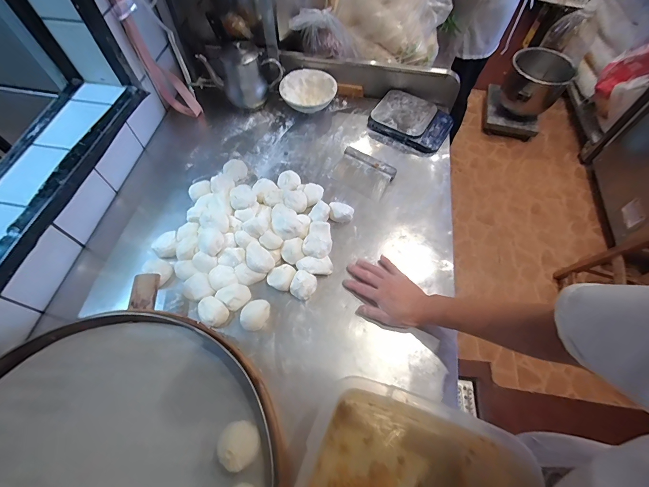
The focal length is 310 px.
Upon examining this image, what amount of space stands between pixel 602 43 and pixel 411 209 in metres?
2.089

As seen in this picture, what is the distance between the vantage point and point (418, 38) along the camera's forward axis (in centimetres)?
88.7

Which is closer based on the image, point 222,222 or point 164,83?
point 222,222

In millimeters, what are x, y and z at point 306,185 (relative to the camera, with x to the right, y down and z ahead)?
(-43, -137, 738)

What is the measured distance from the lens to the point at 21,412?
473mm

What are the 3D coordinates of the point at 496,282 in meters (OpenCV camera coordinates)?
(0.818, 0.187, 1.479)

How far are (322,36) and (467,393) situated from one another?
1372 millimetres

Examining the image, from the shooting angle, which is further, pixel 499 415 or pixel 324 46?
pixel 499 415

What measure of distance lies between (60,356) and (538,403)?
5.017 ft

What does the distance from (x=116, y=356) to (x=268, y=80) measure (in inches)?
31.08

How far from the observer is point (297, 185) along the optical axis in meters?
0.743

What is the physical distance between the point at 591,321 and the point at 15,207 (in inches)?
36.33

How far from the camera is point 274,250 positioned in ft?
2.141

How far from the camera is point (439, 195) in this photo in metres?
0.759

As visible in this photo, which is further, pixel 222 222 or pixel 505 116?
pixel 505 116

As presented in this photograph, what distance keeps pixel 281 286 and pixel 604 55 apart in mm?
2316

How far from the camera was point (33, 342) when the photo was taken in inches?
20.07

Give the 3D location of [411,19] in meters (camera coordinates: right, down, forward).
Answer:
(0.240, -0.618, 0.857)

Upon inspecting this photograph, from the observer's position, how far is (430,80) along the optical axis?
2.855ft

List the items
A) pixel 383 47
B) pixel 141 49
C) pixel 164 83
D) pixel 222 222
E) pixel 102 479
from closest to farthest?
pixel 102 479 → pixel 222 222 → pixel 141 49 → pixel 164 83 → pixel 383 47

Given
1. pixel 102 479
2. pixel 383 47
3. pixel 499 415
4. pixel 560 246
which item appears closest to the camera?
pixel 102 479

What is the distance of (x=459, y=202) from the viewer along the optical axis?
65.68 inches

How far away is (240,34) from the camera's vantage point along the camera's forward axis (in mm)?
812
